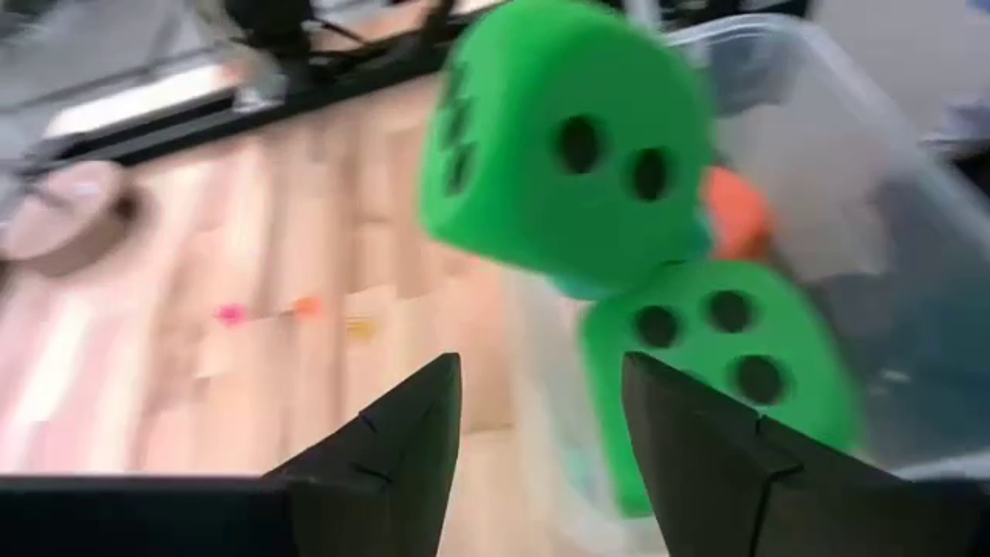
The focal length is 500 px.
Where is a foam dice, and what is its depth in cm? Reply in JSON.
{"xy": [568, 152], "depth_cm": 13.8}
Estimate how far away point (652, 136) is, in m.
0.15
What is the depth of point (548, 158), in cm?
13.6
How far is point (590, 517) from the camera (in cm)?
29.6
